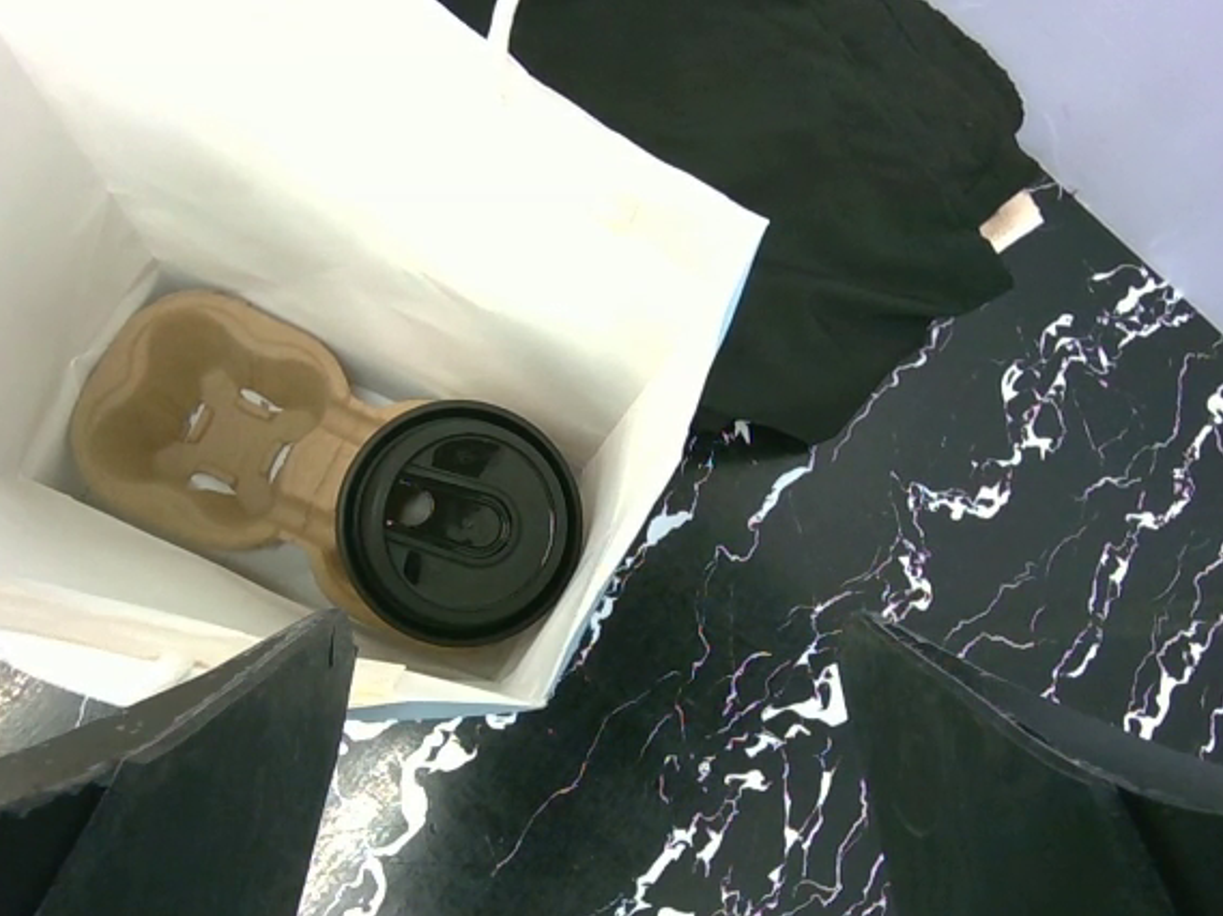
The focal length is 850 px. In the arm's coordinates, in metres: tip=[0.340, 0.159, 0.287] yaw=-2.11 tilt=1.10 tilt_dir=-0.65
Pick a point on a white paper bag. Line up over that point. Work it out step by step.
White paper bag: at (340, 162)
Where the gripper would land: (490, 682)
Offset right in the picture ≈ -0.059 m
Offset up in the picture ≈ 0.142 m
Picture right, in the arm's axes = (cos(yaw), sin(yaw)) = (cos(-2.11), sin(-2.11)) = (-0.513, -0.858)
Picture up, in the arm's axes = (-sin(yaw), cos(yaw)) = (0.858, -0.513)
Move = offset right × picture right + offset up × picture up = -0.059 × (-0.513, -0.858) + 0.142 × (0.858, -0.513) = (0.152, -0.022) m
Goal = tip + move = (0.340, 0.159) + (0.152, -0.022) = (0.492, 0.137) m
Length of the move = √(0.152² + (-0.022)²) = 0.154 m
Lined up already (within 0.02 m)? 0.154 ≥ 0.02, so no
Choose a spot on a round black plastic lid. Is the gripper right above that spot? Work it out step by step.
Round black plastic lid: at (458, 502)
Where the gripper would land: (490, 682)
Offset right in the picture ≈ -0.021 m
Offset up in the picture ≈ 0.058 m
Picture right, in the arm's axes = (cos(yaw), sin(yaw)) = (cos(-2.11), sin(-2.11)) = (-0.513, -0.858)
Picture up, in the arm's axes = (-sin(yaw), cos(yaw)) = (0.858, -0.513)
Move = offset right × picture right + offset up × picture up = -0.021 × (-0.513, -0.858) + 0.058 × (0.858, -0.513) = (0.061, -0.012) m
Goal = tip + move = (0.340, 0.159) + (0.061, -0.012) = (0.401, 0.147) m
Length of the move = √(0.061² + (-0.012)²) = 0.062 m
Lined up (within 0.02 m)? 0.062 ≥ 0.02, so no
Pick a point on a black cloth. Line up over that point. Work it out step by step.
Black cloth: at (845, 115)
Where the gripper would land: (490, 682)
Offset right in the picture ≈ 0.172 m
Offset up in the picture ≈ 0.286 m
Picture right, in the arm's axes = (cos(yaw), sin(yaw)) = (cos(-2.11), sin(-2.11)) = (-0.513, -0.858)
Picture up, in the arm's axes = (-sin(yaw), cos(yaw)) = (0.858, -0.513)
Move = offset right × picture right + offset up × picture up = 0.172 × (-0.513, -0.858) + 0.286 × (0.858, -0.513) = (0.157, -0.294) m
Goal = tip + move = (0.340, 0.159) + (0.157, -0.294) = (0.497, -0.135) m
Length of the move = √(0.157² + (-0.294)²) = 0.333 m
Lined up already (within 0.02 m)? 0.333 ≥ 0.02, so no
